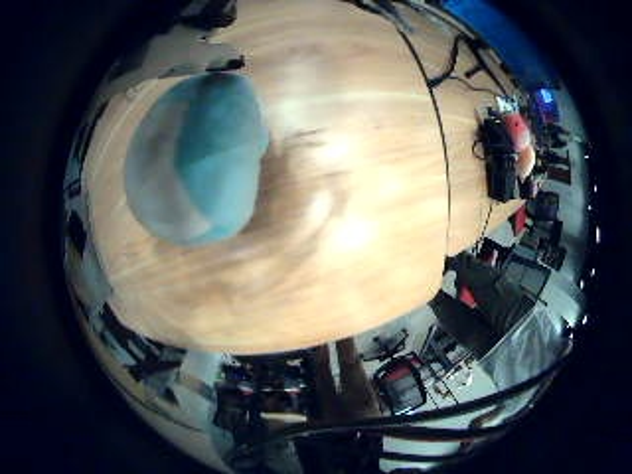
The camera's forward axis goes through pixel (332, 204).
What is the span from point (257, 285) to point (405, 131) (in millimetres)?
243

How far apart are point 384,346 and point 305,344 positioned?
191.3 cm

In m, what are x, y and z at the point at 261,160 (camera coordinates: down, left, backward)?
(-0.053, 0.062, -0.125)

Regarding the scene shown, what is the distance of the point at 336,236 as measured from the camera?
15.4 centimetres

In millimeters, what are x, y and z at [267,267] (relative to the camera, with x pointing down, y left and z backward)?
(54, 66, -150)

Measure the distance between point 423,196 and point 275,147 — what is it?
0.568ft

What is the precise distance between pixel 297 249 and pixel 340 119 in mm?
138

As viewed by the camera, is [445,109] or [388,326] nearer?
[445,109]

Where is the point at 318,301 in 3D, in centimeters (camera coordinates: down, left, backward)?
(10.4, 1.2, -17.1)

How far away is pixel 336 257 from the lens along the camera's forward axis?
0.524 feet

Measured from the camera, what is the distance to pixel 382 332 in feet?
4.22

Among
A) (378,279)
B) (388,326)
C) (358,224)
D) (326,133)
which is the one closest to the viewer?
(326,133)

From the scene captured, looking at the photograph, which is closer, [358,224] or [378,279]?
[358,224]

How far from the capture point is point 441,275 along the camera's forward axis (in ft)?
0.67

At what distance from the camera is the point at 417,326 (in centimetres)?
141.9

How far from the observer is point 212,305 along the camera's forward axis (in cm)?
15.0

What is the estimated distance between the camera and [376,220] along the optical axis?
15.7cm

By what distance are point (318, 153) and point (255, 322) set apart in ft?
0.75

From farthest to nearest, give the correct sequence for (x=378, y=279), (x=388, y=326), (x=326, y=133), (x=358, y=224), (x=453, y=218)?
(x=388, y=326) > (x=453, y=218) > (x=378, y=279) > (x=358, y=224) > (x=326, y=133)

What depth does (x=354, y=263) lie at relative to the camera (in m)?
0.17

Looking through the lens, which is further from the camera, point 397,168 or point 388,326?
point 388,326

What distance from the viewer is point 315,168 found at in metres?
0.13
